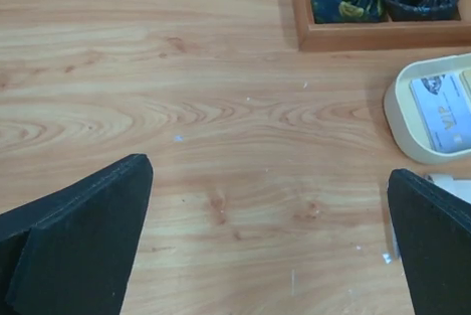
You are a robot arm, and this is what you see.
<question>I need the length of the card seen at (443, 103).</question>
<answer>8.5 cm.</answer>
